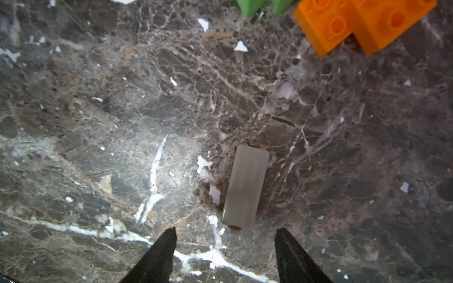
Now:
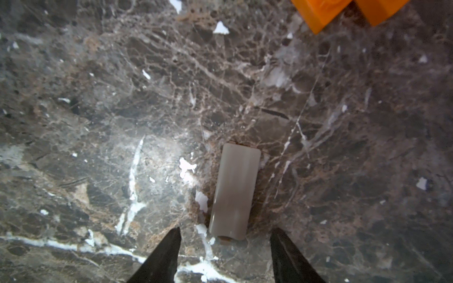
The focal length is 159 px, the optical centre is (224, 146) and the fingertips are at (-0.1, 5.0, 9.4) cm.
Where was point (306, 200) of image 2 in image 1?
[306, 197]
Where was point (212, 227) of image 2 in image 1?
[223, 218]
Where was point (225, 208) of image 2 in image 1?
[236, 201]
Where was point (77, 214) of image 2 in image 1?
[100, 202]
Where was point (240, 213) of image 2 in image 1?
[249, 207]
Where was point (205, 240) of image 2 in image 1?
[216, 230]
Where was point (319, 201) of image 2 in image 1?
[317, 199]
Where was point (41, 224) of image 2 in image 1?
[65, 210]
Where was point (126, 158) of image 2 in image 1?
[150, 153]
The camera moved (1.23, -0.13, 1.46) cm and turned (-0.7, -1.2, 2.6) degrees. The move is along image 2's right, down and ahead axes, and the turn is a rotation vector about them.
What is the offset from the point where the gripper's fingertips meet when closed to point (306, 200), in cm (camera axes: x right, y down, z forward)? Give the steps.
Same point in image 1: (306, 197)
Lens distortion: small
With the camera's turn undone = (306, 197) rotated by (0.7, 1.2, -2.6) degrees = (312, 192)
Parallax in y = 192 - 200 = -8 px, too small to triangulate
Depth by eye: about 10.4 cm
Right of the camera: about 5.4 cm
Down from the camera: about 3.3 cm
From the fingertips = (right, down, depth) - fingertips = (5.4, 3.3, 10.4) - (-0.1, 5.0, 9.4) = (5.5, -1.7, 1.0) cm
Between the fingers? no
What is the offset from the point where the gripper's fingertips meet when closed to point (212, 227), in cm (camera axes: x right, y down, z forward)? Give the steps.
Same point in image 1: (223, 218)
Lens distortion: small
With the camera's turn undone = (223, 218) rotated by (0.7, 1.2, -2.6) degrees = (230, 216)
Parallax in x = 230 - 212 = 18 px
Pixels from centre = 230 - 224 = 6 px
Depth = (focal length * move right - pixels from centre * move ahead) / parallax = (159 * 1.23 - 6 * 1.46) / 18 = (195.57 - 8.76) / 18 = 186.81 / 18 = 10.4 cm
Right of the camera: about -0.8 cm
Down from the camera: about 4.9 cm
From the fingertips = (right, down, depth) - fingertips = (-0.8, 4.9, 10.4) - (-0.1, 5.0, 9.4) = (-0.7, -0.1, 1.0) cm
Between the fingers? maybe
